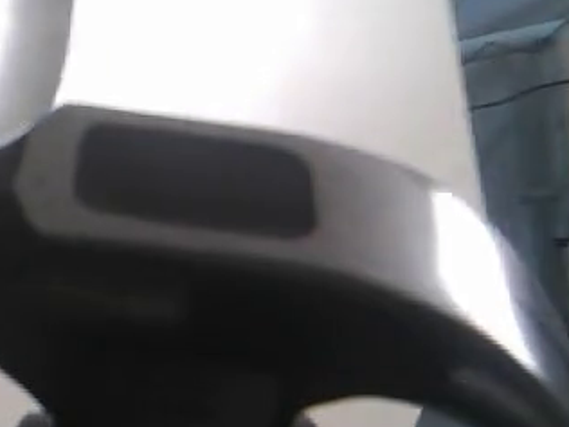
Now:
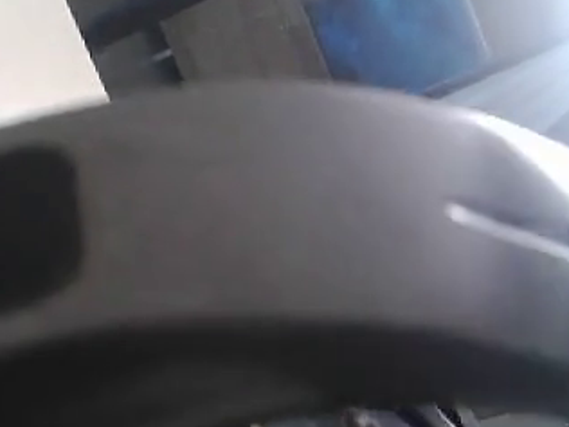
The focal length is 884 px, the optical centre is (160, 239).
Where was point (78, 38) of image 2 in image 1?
out of view
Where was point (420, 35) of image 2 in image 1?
out of view
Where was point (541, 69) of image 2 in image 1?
out of view
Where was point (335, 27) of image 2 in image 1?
out of view
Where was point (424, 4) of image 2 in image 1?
out of view
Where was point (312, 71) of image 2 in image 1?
out of view
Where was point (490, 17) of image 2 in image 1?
out of view
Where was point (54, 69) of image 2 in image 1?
out of view
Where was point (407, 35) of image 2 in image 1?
out of view
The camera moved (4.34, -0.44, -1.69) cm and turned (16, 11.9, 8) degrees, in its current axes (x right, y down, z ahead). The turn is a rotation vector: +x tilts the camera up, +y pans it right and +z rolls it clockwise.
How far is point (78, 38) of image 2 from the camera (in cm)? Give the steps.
Match in image 1: out of view, so can't triangulate
Depth by eye ≈ 85.2 cm
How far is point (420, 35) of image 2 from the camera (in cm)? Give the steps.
Match in image 1: out of view, so can't triangulate
Depth by eye ≈ 339.0 cm
